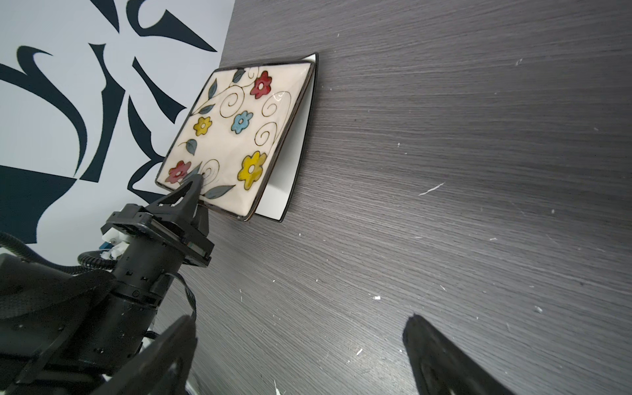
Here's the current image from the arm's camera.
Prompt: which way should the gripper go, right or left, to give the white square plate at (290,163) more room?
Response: right

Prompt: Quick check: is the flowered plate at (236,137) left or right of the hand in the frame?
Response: left

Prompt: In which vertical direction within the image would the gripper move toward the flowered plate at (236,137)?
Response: up

